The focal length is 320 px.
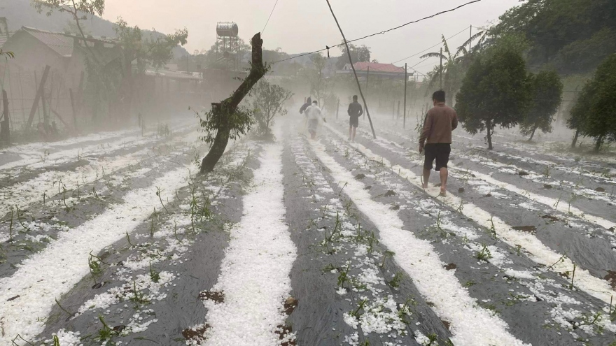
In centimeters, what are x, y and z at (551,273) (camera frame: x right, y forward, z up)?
(300, 392, -124)

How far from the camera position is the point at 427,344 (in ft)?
8.84

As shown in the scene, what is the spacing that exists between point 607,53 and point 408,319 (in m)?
39.1

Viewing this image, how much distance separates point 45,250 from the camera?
4426 mm

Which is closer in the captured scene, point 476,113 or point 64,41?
point 476,113

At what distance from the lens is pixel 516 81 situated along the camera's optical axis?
512 inches

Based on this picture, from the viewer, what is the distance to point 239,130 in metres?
8.98

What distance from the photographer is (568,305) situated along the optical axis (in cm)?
324

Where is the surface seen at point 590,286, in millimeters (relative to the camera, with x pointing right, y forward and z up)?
(3453, 3891, -1395)

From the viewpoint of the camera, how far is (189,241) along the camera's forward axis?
457 cm

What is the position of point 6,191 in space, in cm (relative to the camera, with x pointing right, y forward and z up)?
(-640, 676, -39)

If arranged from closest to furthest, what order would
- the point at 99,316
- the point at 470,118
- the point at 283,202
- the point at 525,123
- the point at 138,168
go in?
the point at 99,316 < the point at 283,202 < the point at 138,168 < the point at 470,118 < the point at 525,123

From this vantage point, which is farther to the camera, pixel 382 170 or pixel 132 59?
pixel 132 59

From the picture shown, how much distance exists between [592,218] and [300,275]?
19.1ft

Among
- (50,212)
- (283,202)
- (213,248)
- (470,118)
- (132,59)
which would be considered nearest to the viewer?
(213,248)

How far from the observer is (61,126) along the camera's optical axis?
1723 centimetres

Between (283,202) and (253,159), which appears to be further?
(253,159)

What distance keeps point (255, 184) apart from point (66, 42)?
87.2 feet

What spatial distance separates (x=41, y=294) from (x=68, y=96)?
75.1 feet

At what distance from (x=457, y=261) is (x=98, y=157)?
11558mm

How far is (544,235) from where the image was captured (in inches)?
205

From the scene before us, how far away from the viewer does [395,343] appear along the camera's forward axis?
2695mm

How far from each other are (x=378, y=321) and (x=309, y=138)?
57.4 feet
